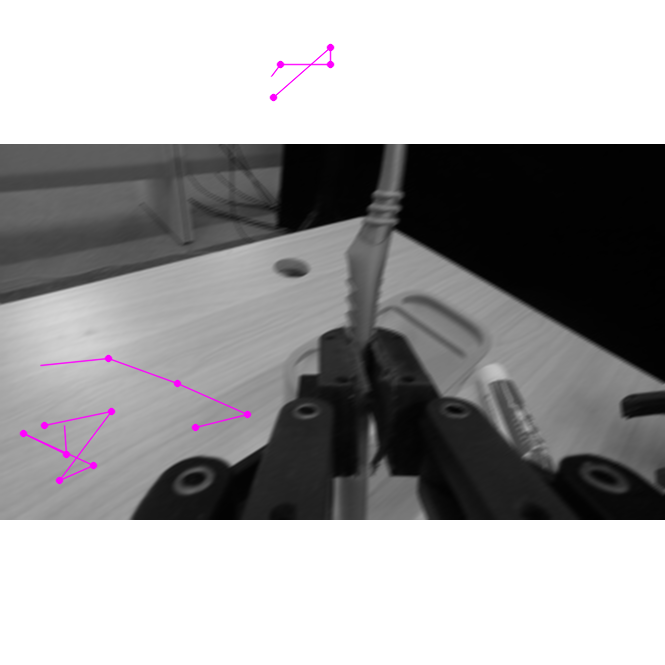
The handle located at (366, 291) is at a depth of 10 centimeters.
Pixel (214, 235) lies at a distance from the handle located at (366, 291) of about 176 centimeters.
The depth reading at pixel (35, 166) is 111 centimeters.
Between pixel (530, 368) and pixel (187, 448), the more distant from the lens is pixel (530, 368).
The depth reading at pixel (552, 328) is 48 centimeters.
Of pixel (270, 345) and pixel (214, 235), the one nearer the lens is pixel (270, 345).
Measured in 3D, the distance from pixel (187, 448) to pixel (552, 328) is 49 centimeters.
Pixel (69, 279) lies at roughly 128 centimeters from the camera.
